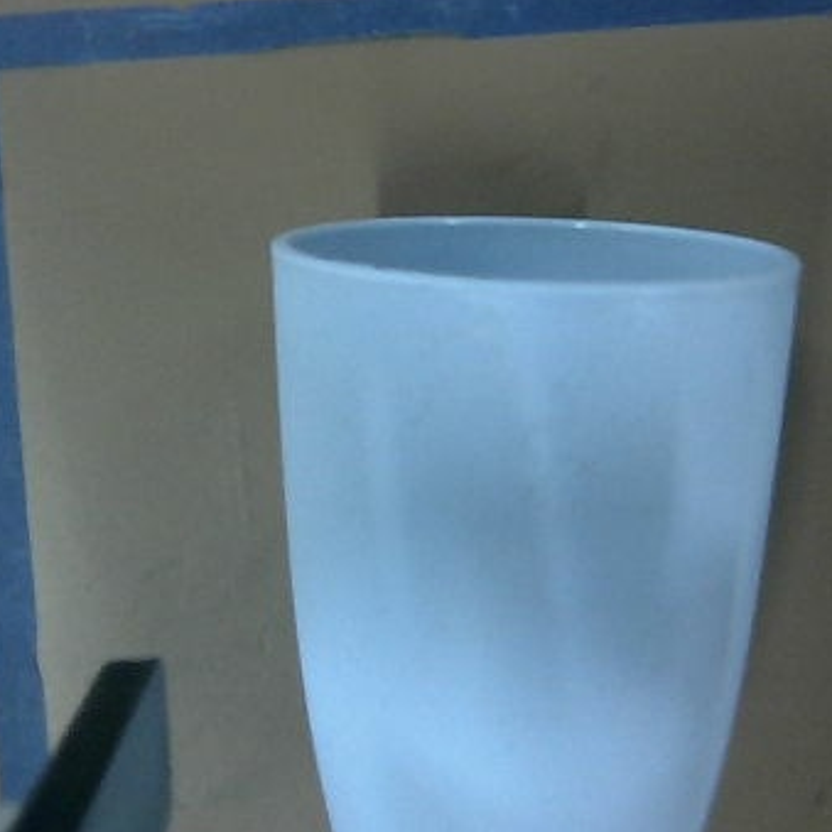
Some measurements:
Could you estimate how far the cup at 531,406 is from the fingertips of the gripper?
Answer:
approximately 3.9cm
